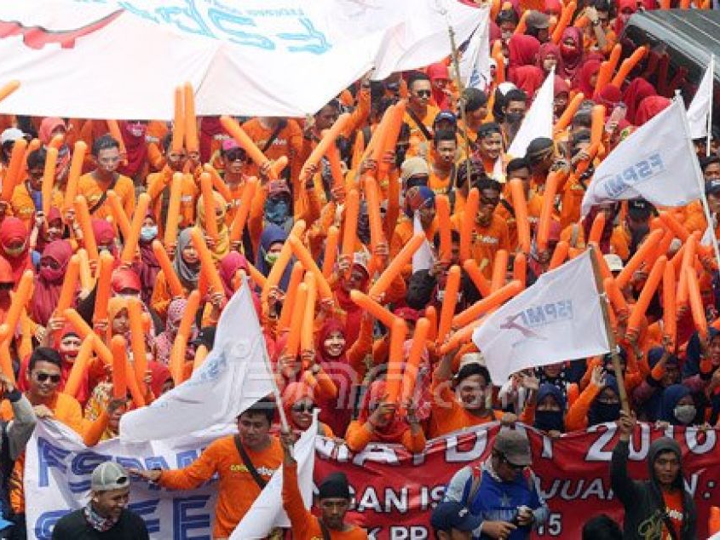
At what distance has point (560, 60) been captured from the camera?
20197mm

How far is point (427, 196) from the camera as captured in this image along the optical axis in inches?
608

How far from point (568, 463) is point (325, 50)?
5.58m

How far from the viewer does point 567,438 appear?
13.1 meters

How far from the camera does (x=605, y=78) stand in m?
19.3

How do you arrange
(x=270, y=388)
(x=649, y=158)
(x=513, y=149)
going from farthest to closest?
(x=513, y=149), (x=649, y=158), (x=270, y=388)

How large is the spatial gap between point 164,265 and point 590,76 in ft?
20.0

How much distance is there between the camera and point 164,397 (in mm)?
12121

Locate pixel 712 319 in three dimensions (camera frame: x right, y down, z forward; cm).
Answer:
(202, 29, 1522)

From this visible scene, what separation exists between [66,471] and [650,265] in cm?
392

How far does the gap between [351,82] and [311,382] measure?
426 cm

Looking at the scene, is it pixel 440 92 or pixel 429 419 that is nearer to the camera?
pixel 429 419

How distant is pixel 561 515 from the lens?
13.2 meters

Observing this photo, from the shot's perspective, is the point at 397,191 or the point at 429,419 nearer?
the point at 429,419

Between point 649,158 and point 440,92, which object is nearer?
point 649,158

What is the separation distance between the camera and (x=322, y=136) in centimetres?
1669

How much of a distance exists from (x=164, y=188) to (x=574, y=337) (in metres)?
4.23

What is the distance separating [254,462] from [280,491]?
596mm

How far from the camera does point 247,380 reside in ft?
39.9

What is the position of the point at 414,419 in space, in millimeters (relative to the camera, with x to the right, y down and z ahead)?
(264, 725, 12890)

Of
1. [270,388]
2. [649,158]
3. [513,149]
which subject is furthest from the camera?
[513,149]

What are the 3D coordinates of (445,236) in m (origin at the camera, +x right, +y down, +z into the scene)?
(0.47, -0.19, 14.77)

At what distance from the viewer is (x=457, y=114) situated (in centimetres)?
1795
